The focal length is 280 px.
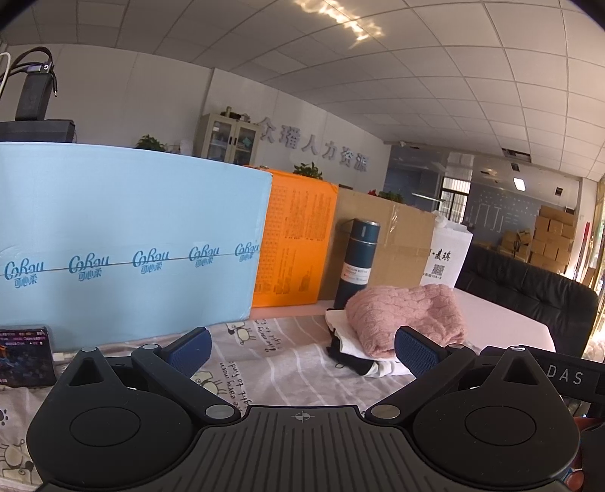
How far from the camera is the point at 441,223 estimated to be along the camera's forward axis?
0.901 metres

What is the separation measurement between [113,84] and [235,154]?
208.3 centimetres

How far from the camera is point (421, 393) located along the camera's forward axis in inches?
2.72

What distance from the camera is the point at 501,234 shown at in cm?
575.9

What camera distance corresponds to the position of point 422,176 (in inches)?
238.07

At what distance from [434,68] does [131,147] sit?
3759 millimetres

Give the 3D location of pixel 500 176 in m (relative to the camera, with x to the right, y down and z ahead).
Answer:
(4.427, -1.888, 5.041)

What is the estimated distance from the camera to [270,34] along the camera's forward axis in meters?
2.267

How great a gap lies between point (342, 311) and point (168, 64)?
412.3 cm

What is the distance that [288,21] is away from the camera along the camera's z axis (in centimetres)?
197.1

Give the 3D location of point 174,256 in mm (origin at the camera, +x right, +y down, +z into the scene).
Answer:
(-177, -6, 357)

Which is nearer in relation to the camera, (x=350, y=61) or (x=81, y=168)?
(x=81, y=168)

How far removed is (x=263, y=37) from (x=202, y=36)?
73.9 cm

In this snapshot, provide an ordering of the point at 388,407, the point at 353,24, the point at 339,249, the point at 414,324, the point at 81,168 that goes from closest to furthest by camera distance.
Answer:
1. the point at 388,407
2. the point at 81,168
3. the point at 414,324
4. the point at 339,249
5. the point at 353,24

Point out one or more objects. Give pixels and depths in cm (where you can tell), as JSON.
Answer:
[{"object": "blue box", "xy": [125, 242], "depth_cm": 29.4}, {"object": "phone", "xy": [25, 356]}, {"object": "orange box", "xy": [299, 238], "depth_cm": 59.8}]

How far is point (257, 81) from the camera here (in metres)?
3.723

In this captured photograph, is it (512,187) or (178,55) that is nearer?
(178,55)

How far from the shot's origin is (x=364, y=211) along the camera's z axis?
2.232 ft
